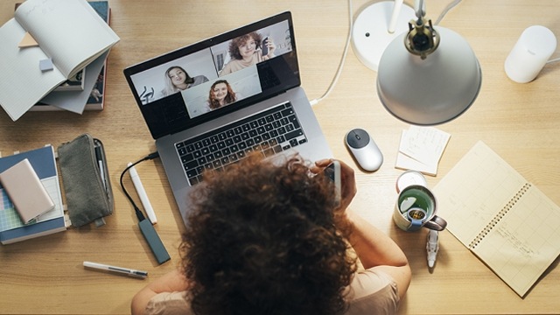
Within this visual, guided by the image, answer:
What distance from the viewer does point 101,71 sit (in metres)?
1.32

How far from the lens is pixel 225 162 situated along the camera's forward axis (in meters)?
1.25

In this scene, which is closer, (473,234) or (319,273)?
(319,273)

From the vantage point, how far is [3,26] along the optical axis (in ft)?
4.30

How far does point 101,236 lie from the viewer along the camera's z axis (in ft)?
4.00

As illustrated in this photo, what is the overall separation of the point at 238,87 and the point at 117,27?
0.38 metres

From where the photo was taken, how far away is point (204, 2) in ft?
4.62

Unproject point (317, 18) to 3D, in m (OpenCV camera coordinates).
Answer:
(0.09, -0.34, 1.39)

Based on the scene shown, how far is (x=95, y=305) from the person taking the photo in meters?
1.17

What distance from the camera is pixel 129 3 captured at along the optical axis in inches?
55.2

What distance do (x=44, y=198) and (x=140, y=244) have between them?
22 centimetres

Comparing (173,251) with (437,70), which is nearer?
(437,70)

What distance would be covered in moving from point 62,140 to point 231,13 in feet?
1.64

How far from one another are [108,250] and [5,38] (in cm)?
55

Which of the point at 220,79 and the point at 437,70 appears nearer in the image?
the point at 437,70

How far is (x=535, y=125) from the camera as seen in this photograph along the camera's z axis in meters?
1.28

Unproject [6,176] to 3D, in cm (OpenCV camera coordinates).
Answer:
(-58, 4, 121)

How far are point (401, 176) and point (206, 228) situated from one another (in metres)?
0.52

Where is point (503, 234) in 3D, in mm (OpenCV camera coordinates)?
(470, 163, 1196)

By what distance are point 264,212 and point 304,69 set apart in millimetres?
579

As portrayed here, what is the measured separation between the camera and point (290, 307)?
86 centimetres
